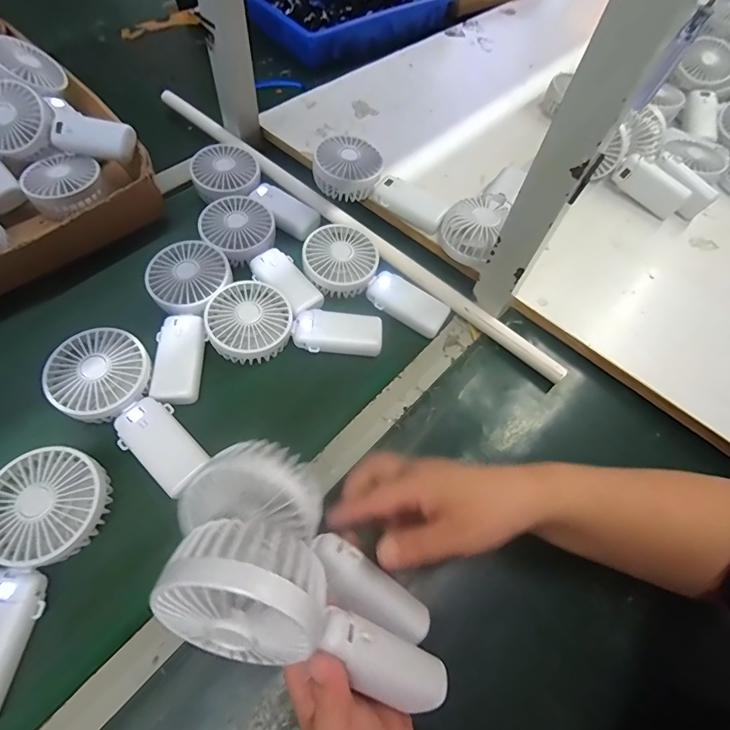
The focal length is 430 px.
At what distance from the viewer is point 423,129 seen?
0.647m

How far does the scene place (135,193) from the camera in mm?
494

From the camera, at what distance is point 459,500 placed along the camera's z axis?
0.293 m

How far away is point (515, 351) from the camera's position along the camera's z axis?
46.7 cm

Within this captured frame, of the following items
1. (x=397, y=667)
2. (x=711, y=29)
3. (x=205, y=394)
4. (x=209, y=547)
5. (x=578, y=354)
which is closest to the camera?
(x=209, y=547)

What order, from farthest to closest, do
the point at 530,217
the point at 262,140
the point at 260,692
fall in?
the point at 262,140 > the point at 530,217 > the point at 260,692

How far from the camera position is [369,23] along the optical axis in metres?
0.734

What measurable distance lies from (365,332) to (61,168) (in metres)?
0.421

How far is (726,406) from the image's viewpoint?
44.5 centimetres

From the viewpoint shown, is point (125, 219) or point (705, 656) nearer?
point (705, 656)

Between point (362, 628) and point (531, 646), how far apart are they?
0.645 ft

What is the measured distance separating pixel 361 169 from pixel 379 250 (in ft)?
0.346

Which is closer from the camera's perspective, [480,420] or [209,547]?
[209,547]

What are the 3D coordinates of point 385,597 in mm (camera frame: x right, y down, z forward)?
(13, 152, 294)

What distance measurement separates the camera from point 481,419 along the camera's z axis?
43.6cm

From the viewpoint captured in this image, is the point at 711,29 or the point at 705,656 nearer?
the point at 705,656

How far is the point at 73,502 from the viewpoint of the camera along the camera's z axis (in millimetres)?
346

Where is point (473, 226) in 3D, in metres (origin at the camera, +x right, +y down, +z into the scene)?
(0.123, -0.158, 0.482)

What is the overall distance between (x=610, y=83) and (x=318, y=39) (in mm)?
618

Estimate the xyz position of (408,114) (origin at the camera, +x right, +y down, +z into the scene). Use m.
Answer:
(0.067, -0.391, 0.652)

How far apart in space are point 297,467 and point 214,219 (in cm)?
34.0

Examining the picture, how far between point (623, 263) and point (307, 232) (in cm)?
39.6

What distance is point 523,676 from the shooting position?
0.361 metres
